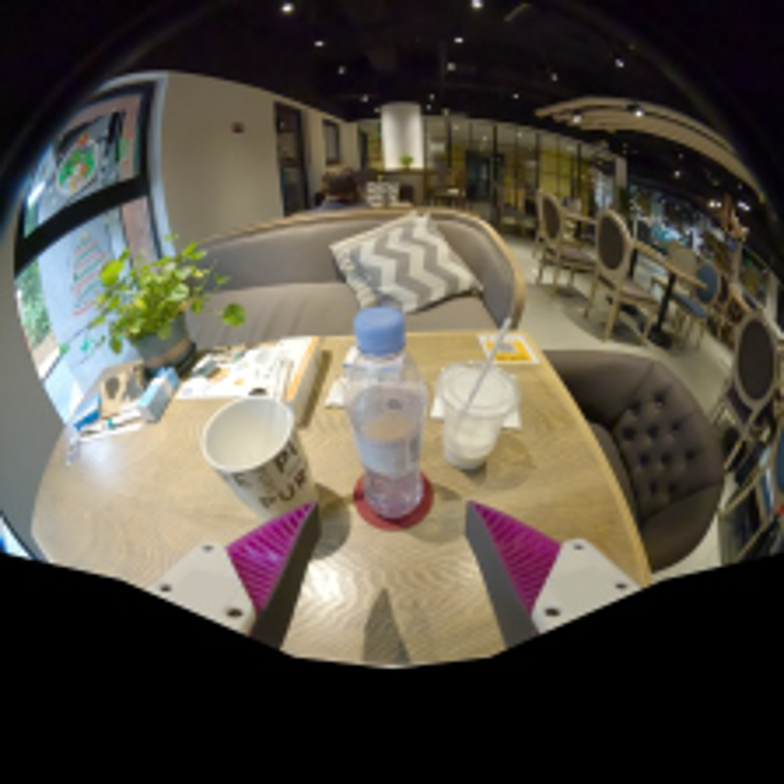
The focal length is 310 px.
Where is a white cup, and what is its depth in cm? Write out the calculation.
Pixel: (470, 439)
Edge pixels: (446, 416), (505, 416)
Size in the image = 505 - 446 = 59 px
Physical size ≈ 5.9 cm
Depth = focal length · physical size / size in the image = 310 · 5.9 / 59 = 31.0 cm
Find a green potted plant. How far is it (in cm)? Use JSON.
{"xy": [141, 302], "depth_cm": 38.8}
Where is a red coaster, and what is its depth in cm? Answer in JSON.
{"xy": [425, 505], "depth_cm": 32.0}
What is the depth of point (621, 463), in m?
0.632
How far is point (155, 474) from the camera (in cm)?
33.9
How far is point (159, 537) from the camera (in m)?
0.264
